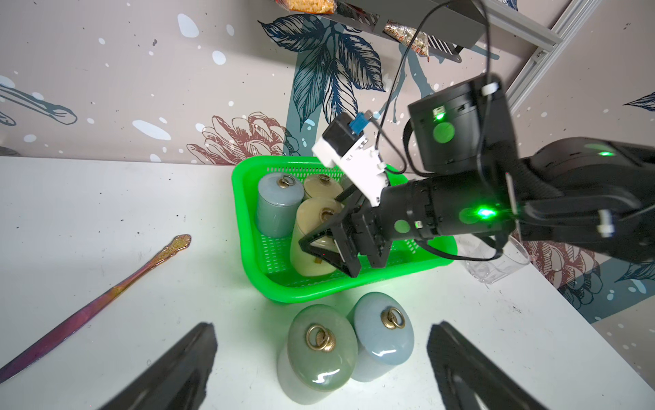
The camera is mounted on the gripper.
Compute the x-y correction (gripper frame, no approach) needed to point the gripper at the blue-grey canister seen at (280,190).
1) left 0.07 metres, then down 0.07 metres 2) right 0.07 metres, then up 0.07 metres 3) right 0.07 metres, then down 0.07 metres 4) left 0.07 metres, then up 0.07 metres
1

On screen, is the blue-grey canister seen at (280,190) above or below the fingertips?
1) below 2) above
2

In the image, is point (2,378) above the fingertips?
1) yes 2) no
2

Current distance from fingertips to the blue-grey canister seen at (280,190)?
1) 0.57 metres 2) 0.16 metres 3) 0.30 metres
3

